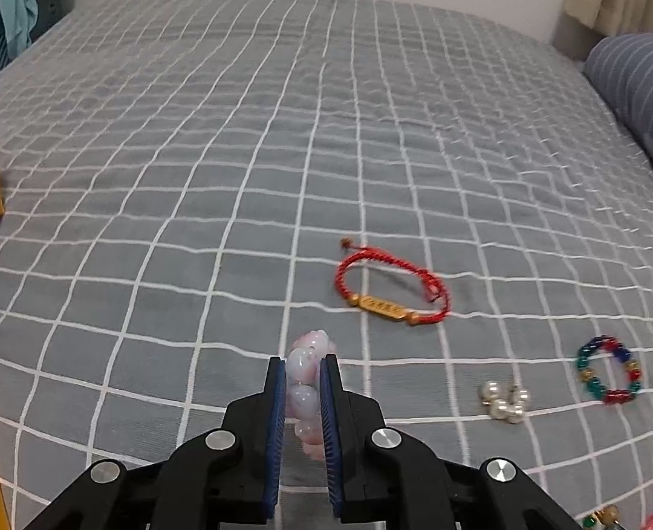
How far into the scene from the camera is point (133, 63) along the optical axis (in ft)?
1.702

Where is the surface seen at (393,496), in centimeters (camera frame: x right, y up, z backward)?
(1.4, -4.5, -6.1)

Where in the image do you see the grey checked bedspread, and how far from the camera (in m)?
(195, 176), 0.312 m

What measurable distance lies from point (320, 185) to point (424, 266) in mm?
117

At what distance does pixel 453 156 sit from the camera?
397 millimetres

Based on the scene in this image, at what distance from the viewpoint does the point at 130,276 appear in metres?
0.225

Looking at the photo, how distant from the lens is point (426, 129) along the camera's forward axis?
43.4 centimetres

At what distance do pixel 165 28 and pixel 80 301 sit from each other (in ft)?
2.320

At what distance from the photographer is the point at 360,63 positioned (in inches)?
22.27

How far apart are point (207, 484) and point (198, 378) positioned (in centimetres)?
13.8

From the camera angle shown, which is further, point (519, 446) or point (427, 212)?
point (427, 212)

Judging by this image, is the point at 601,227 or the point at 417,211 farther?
the point at 601,227

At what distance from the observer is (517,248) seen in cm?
30.0

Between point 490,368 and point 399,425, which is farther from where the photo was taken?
point 490,368

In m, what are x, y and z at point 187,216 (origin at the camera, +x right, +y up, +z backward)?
(-0.107, 0.038, -0.273)

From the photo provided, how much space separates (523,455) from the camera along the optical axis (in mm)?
172

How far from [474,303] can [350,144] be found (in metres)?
0.218

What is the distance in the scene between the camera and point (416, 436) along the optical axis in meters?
0.179

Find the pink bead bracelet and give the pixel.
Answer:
(307,369)
